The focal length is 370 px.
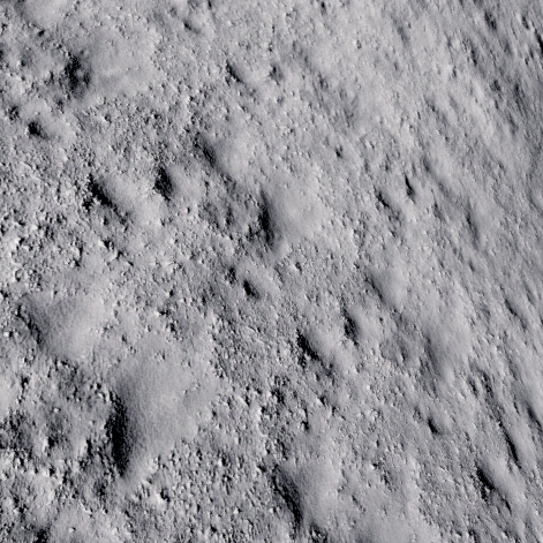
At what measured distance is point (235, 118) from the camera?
7476mm

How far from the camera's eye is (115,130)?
20.4 feet

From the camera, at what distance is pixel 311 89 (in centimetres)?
880

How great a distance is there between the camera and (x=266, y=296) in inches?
244

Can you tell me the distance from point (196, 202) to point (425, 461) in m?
5.90

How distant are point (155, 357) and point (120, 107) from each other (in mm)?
4401

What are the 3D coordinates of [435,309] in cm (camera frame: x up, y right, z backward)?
(-82, 341, -788)

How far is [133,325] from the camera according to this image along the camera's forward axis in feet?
16.6

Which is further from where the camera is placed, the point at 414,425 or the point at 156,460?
the point at 414,425

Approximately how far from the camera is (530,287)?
975 cm

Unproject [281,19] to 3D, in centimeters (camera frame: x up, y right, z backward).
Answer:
(606, 22, -923)

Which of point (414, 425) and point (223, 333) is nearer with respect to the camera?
point (223, 333)

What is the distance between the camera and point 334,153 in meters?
8.32

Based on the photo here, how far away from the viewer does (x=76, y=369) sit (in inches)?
178

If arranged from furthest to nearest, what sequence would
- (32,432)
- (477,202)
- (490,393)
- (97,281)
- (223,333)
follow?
(477,202), (490,393), (223,333), (97,281), (32,432)

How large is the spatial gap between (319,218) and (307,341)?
258cm

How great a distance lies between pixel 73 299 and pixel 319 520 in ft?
15.1

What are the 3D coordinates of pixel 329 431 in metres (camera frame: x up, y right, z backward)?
(-2.52, 0.89, -5.71)

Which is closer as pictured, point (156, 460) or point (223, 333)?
point (156, 460)

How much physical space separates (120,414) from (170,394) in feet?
2.17

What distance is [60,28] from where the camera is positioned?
6.53 meters

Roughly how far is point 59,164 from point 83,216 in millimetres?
936

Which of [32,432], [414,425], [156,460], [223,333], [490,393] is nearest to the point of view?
[32,432]
